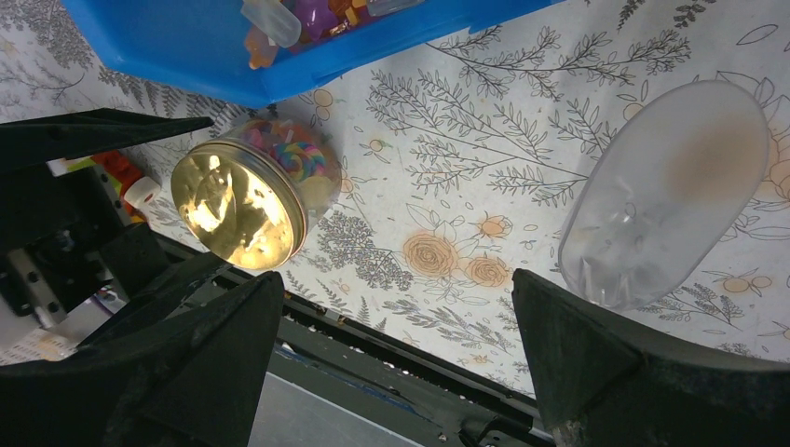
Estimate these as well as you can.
1. I need to know which of the lid at (234, 197) and the blue bin is farther from the camera.
the lid
2. How much distance separates the camera from the translucent plastic scoop at (675, 177)?
approximately 8.0 in
3. narrower than 5.9 in, the lid at (234, 197)?
yes
